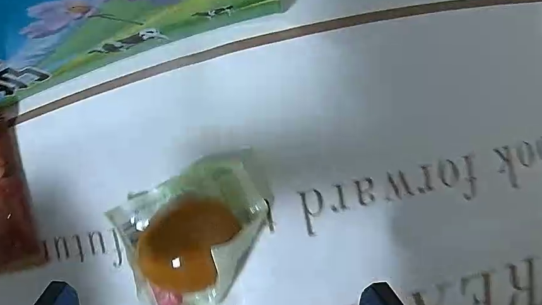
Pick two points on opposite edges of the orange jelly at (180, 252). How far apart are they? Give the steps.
Real span ≈ 4.0 cm
Opposite edges: (163, 288), (207, 197)
Apparent span = √((207 − 163)² + (288 − 197)²) = 101 px
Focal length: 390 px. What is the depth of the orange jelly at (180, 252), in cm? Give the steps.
Distance = focal length × real span ÷ apparent span = 390 × 4.0 ÷ 101 = 15.4 cm
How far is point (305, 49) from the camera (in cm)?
15.6
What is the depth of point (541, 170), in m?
0.132
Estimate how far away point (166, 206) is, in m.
0.160
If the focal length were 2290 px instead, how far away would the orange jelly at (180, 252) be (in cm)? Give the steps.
Distance = focal length × real span ÷ apparent span = 2290 × 4.0 ÷ 101 = 90.7 cm
